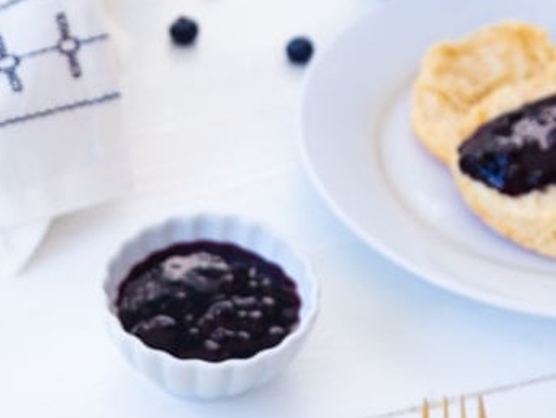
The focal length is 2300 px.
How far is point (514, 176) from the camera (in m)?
0.815
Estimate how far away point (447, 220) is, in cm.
84.4
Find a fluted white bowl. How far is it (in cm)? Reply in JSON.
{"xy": [199, 368], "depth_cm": 76.2}
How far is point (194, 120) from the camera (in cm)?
90.1
